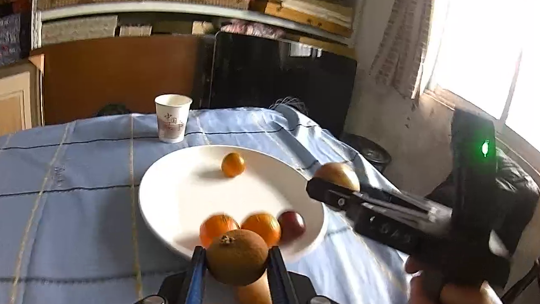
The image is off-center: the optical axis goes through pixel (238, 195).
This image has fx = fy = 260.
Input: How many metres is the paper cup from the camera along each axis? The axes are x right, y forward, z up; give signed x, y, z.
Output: (-0.118, 0.460, 0.156)
